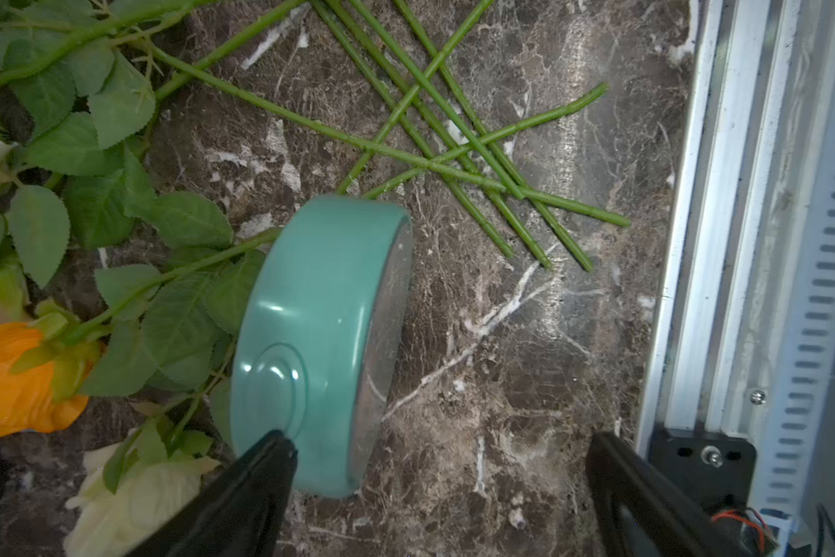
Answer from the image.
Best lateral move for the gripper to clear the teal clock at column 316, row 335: right.
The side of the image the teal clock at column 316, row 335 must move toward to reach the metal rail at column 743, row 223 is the right.
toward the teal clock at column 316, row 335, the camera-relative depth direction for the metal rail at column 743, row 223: closer
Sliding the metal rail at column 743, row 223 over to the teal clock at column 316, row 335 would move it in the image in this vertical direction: down.
